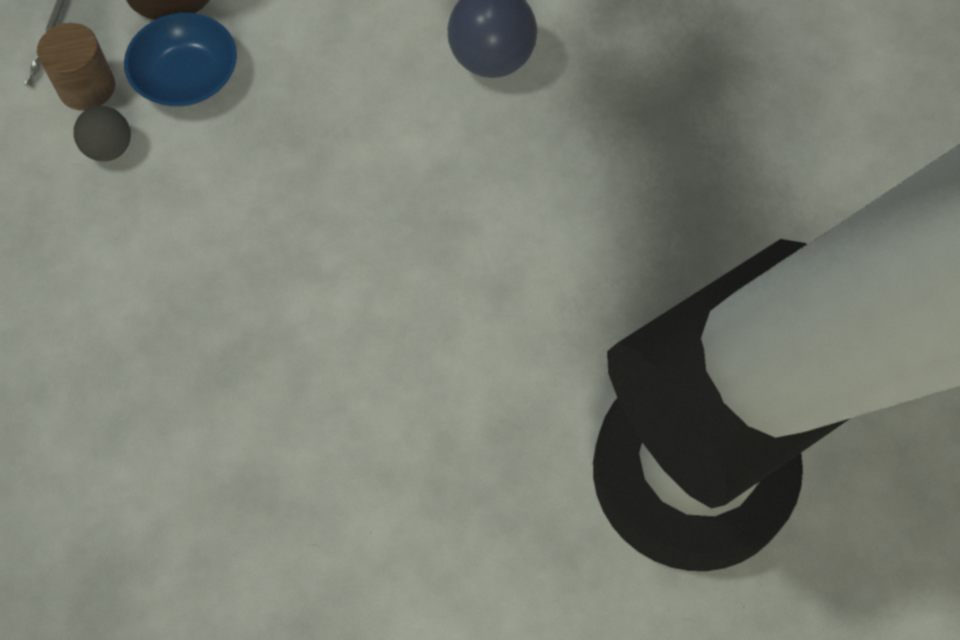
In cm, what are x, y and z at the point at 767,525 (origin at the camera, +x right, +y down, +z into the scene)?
(17.7, 12.6, 75.6)

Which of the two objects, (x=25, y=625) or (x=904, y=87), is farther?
(x=904, y=87)

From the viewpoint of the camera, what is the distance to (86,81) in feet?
2.926

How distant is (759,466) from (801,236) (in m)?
0.319

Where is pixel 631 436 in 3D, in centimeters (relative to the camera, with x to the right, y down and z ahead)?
(9.6, 7.4, 78.0)

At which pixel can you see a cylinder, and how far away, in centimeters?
(76, 66), 87.7 centimeters

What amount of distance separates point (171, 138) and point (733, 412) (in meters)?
0.508

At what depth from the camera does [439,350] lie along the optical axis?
841 mm

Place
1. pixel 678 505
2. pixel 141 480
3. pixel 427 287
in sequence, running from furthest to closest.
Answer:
pixel 427 287
pixel 141 480
pixel 678 505

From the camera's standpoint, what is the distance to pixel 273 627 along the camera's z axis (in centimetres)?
76.5

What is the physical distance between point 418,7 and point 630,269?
27.5cm

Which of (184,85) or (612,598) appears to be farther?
(184,85)

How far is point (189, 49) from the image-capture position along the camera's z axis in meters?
0.939

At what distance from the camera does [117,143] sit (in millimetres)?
878

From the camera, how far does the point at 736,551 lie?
751 millimetres

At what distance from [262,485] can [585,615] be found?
0.224m

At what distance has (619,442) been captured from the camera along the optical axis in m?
0.778

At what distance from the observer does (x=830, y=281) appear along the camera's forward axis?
1.490 ft
